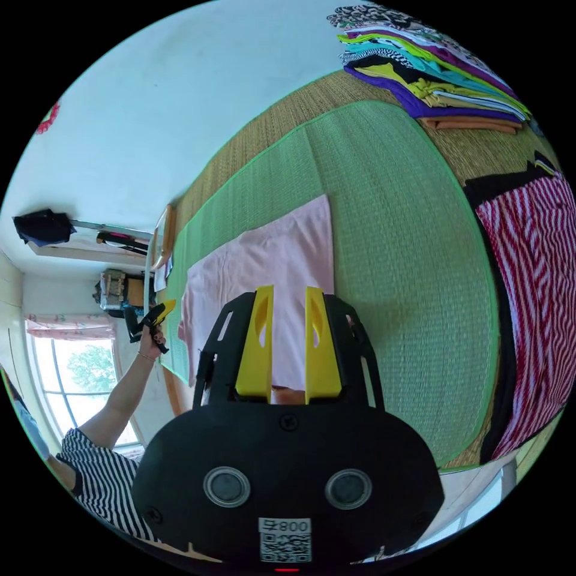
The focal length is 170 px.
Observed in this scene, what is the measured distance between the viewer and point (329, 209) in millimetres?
291

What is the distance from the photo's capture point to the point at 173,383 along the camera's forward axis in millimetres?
2821

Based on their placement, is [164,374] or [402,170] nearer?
[402,170]

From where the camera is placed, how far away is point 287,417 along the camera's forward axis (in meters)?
0.046

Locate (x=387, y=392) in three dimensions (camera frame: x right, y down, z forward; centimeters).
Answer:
(15.5, 16.0, 21.5)

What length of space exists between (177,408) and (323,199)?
447.6 cm

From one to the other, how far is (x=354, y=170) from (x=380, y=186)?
6.6 centimetres

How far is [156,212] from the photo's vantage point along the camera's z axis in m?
0.955

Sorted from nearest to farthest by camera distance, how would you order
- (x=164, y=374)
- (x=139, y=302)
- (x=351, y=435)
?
(x=351, y=435) → (x=139, y=302) → (x=164, y=374)

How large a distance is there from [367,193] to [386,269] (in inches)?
5.49

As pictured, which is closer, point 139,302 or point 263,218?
point 263,218

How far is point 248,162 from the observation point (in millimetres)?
467

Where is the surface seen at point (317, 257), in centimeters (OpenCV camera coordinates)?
(4.9, -6.3, 30.2)

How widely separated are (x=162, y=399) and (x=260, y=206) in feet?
14.039

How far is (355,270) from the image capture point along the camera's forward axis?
0.860 ft

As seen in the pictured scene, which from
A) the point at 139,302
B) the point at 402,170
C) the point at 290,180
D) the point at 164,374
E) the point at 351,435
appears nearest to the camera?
the point at 351,435

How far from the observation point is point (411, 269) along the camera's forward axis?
0.688ft

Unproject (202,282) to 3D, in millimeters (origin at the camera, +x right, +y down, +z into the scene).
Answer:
(-334, -37, 586)

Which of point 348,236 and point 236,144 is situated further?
point 236,144

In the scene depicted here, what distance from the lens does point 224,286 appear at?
0.490 metres

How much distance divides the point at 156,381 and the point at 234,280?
12.751 feet

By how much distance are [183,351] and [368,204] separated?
3.056 feet

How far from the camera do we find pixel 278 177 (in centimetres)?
37.7
